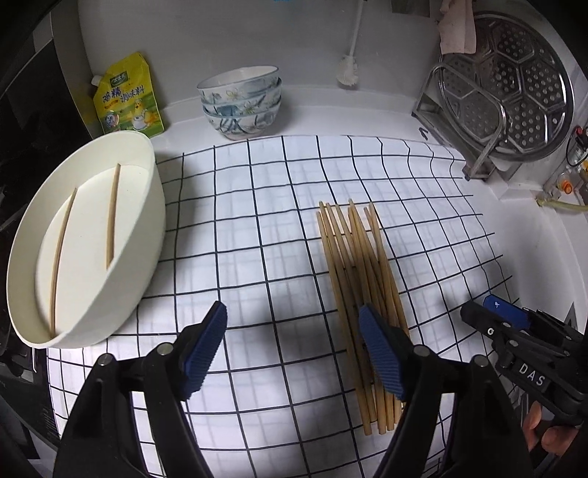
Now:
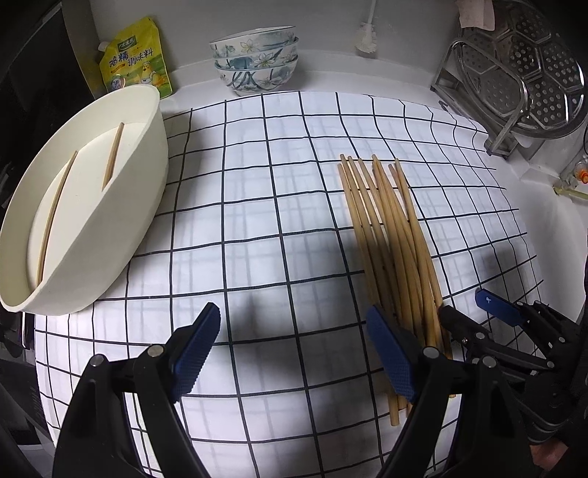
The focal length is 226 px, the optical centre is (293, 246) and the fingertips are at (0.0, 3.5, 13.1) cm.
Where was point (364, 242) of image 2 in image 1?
[337, 285]
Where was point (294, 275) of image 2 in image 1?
[279, 316]
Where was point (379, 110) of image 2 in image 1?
[357, 151]
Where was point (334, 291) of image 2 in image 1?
[312, 327]
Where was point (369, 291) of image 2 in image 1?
[342, 326]
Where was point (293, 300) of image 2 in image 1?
[278, 336]
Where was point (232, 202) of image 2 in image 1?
[224, 252]
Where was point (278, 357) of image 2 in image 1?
[268, 382]
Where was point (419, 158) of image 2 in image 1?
[394, 196]
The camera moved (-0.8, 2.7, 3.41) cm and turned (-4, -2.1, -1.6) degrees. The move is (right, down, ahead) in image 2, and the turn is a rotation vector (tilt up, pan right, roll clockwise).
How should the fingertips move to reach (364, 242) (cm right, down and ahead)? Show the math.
Same point in image 1: (337, 285)
Lens distortion: small
With the camera's turn undone = (337, 285) rotated by (4, 2.1, 1.6) degrees = (344, 270)
Shift in y = 270 − 242 = 28 px
Pixels from centre = 270 − 246 = 24 px
Depth = (focal length × move down − pixels from centre × move ahead) / shift = (226 × 2.7 − 24 × 3.41) / 28 = (610.2 − 81.84) / 28 = 528.36 / 28 = 18.9 cm
Right of the camera ≈ 6.1 cm
Down from the camera ≈ -0.3 cm
Offset = (right, down, depth) − fingertips = (6.1, -0.3, 18.9) − (0.0, 3.5, 13.1) = (6.1, -3.8, 5.8) cm
Between the fingers? no
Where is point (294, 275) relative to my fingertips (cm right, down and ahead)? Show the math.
Same point in image 1: (279, 316)
Lens distortion: too large to triangulate
Estimated depth ≈ 16.8 cm
Right of the camera = (x − centre x) × depth / focal length = (294 − 293) × 16.8 / 226 = 0.1 cm
Down from the camera = (y − centre y) × depth / focal length = (275 − 246) × 16.8 / 226 = 2.2 cm
Offset = (right, down, depth) − fingertips = (0.1, 2.2, 16.8) − (0.0, 3.5, 13.1) = (0.1, -1.3, 3.7) cm
Between the fingers? no
